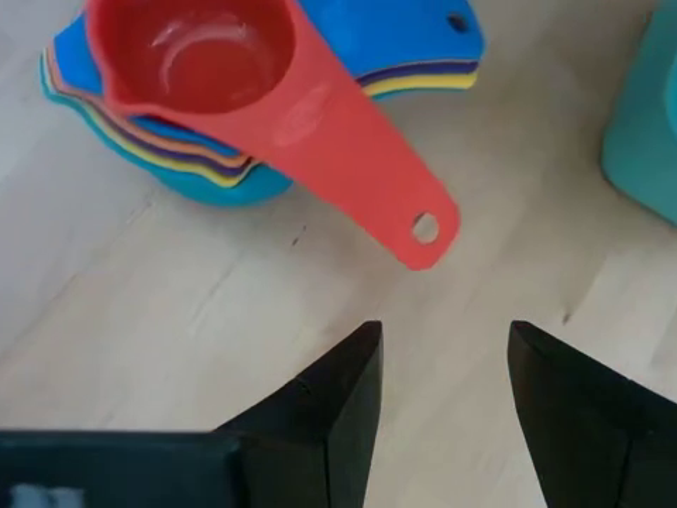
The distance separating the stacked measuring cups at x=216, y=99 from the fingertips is 11.1 centimeters.
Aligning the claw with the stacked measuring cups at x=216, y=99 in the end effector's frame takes 7.3 centimeters left and 5.4 centimeters up.
